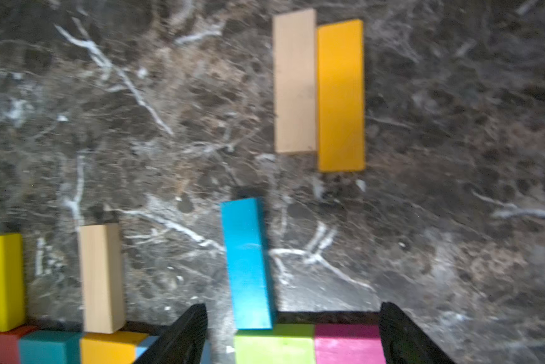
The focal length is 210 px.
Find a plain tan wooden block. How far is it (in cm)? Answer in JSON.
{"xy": [101, 260], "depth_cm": 18.5}
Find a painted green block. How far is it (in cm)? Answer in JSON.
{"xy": [277, 351], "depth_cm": 15.3}
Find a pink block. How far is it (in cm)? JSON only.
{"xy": [348, 346], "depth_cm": 14.3}
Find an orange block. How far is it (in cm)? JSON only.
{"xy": [107, 350], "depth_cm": 18.5}
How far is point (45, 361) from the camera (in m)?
0.201
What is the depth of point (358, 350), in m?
0.142
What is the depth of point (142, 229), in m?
0.192
